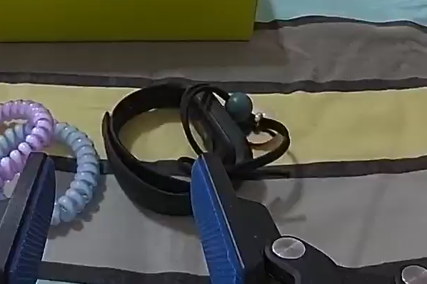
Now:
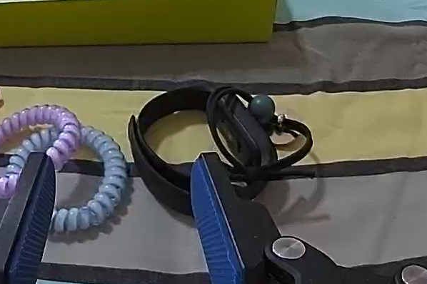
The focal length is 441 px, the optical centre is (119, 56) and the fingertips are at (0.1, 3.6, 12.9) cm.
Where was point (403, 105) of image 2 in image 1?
[385, 105]
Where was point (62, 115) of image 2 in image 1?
[36, 111]
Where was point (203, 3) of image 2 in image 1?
[185, 1]
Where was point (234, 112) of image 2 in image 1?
[210, 110]
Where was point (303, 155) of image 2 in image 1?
[279, 154]
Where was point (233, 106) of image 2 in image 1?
[209, 104]
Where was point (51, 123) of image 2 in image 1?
[25, 119]
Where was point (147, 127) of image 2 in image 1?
[121, 124]
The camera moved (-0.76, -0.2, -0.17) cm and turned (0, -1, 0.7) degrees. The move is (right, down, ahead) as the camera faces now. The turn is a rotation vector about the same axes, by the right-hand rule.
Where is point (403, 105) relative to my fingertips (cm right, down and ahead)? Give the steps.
In image 1: (385, 105)
Lens distortion: too large to triangulate
Depth ≈ 19.4 cm
Right of the camera ≈ 14.8 cm
Down from the camera ≈ 2.6 cm
Offset = (right, down, depth) − fingertips = (14.8, 2.6, 19.4) − (0.1, 3.6, 12.9) = (14.7, -1.0, 6.5) cm
Would closing now pinch that exact spot? no
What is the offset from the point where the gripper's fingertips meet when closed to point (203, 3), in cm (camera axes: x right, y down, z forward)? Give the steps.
In image 1: (185, 1)
Lens distortion: too large to triangulate
Depth ≈ 22.6 cm
Right of the camera = (x − centre x) × depth ÷ focal length = (203 − 119) × 22.6 ÷ 441 = 4.3 cm
Down from the camera = (y − centre y) × depth ÷ focal length = (3 − 56) × 22.6 ÷ 441 = -2.7 cm
Offset = (right, down, depth) − fingertips = (4.3, -2.7, 22.6) − (0.1, 3.6, 12.9) = (4.2, -6.3, 9.7) cm
Would closing now pinch that exact spot? no
